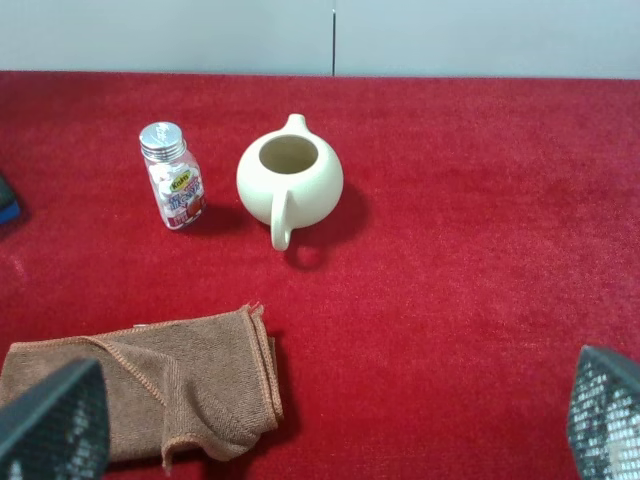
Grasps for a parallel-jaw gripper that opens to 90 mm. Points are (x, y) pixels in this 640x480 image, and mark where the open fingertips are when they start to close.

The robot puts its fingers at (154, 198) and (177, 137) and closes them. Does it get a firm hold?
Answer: Yes

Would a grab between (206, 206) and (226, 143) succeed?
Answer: No

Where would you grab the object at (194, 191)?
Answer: [[133, 175], [207, 160]]

